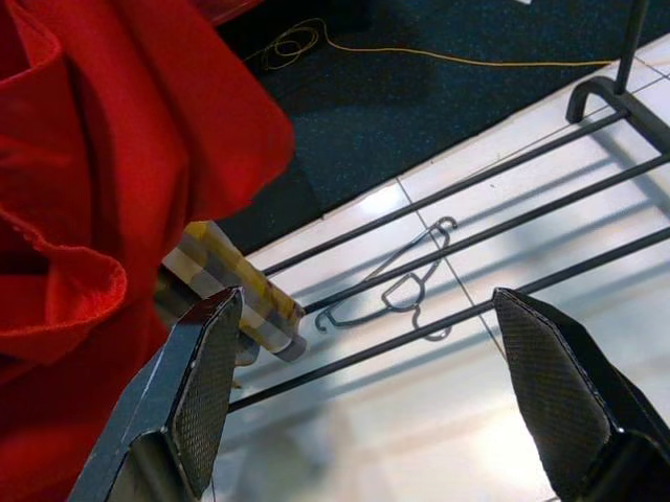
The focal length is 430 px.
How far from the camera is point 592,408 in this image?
0.07 metres

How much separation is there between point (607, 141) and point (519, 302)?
0.94 metres

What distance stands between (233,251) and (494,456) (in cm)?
50.3

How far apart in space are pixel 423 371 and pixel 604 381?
2.406 ft

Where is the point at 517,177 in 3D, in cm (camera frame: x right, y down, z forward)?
(38.6, -14.5, 89.8)

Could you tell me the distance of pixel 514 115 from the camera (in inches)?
38.72

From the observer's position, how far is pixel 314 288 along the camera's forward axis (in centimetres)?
96.0

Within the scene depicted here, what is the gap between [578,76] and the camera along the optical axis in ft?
3.14

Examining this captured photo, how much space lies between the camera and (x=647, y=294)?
0.68m

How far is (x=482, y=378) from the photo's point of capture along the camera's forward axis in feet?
2.36

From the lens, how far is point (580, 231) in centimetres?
78.4

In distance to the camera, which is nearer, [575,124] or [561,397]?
[561,397]

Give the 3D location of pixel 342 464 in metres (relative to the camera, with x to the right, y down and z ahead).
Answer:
(0.014, 0.383, 0.743)

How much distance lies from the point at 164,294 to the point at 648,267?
0.75m

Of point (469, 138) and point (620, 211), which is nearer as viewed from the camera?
point (620, 211)

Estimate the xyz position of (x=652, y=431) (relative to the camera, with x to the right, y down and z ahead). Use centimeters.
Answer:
(4.8, 2.8, 6.5)

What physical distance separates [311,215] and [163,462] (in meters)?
0.99

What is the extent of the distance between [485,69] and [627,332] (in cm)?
73.1

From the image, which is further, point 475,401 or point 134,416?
point 475,401

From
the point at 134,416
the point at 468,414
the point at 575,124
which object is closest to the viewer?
the point at 134,416

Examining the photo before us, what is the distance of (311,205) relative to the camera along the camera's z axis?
3.499 feet

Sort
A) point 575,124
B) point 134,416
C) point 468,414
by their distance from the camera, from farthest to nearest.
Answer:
point 575,124
point 468,414
point 134,416

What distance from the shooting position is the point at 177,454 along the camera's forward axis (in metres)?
0.07
